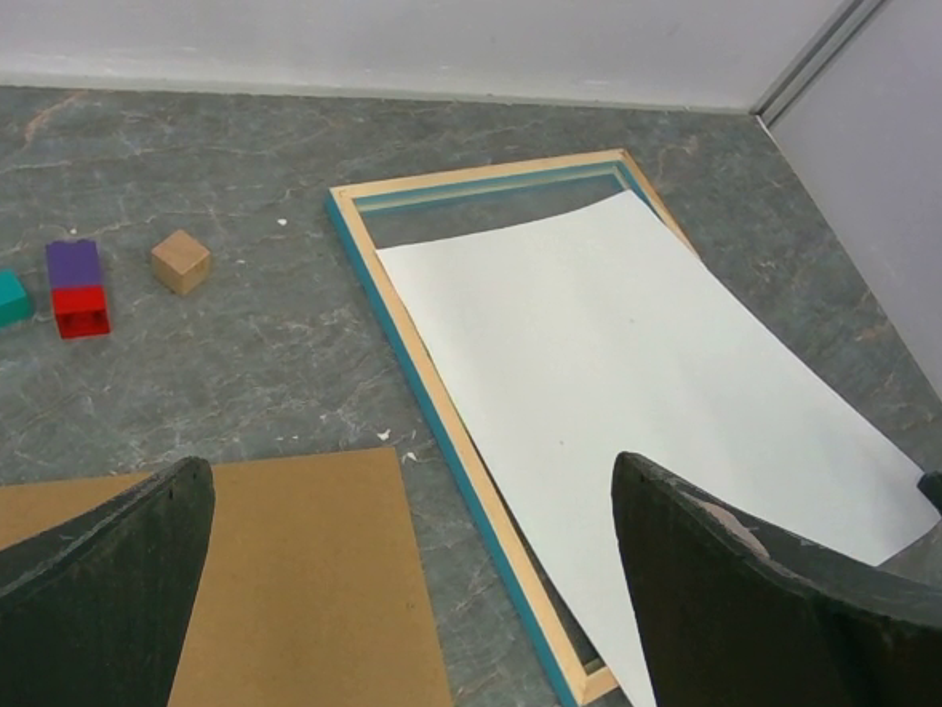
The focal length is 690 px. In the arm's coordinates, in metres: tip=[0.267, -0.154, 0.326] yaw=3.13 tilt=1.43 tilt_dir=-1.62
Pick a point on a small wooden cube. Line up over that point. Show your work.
Small wooden cube: pixel (179, 255)
Where the gripper would land: (264, 679)
Offset right in the image ~ -0.093 m
Offset up in the image ~ 0.275 m
Image right, in the arm's axes = (cos(yaw), sin(yaw)) = (cos(3.13), sin(3.13)) = (-1.000, 0.012)
Image up, in the arm's axes = (-sin(yaw), cos(yaw)) = (-0.012, -1.000)
Move = offset right * image right + offset up * image up = -0.093 * (-1.000, 0.012) + 0.275 * (-0.012, -1.000) = (0.090, -0.276) m
New position = tip + move = (0.267, -0.154) + (0.090, -0.276) = (0.357, -0.430) m
Distance to move = sqrt(0.090**2 + (-0.276)**2) = 0.290 m
Lined up to begin with (within 0.02 m)? 0.290 >= 0.02, so no
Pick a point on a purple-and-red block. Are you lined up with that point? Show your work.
Purple-and-red block: pixel (71, 256)
Where the gripper would land: (264, 679)
Offset right in the image ~ -0.161 m
Offset up in the image ~ 0.256 m
Image right, in the arm's axes = (cos(yaw), sin(yaw)) = (cos(3.13), sin(3.13)) = (-1.000, 0.012)
Image up, in the arm's axes = (-sin(yaw), cos(yaw)) = (-0.012, -1.000)
Move = offset right * image right + offset up * image up = -0.161 * (-1.000, 0.012) + 0.256 * (-0.012, -1.000) = (0.158, -0.258) m
New position = tip + move = (0.267, -0.154) + (0.158, -0.258) = (0.425, -0.412) m
Distance to move = sqrt(0.158**2 + (-0.258)**2) = 0.303 m
Lined up (within 0.02 m)? 0.303 >= 0.02, so no
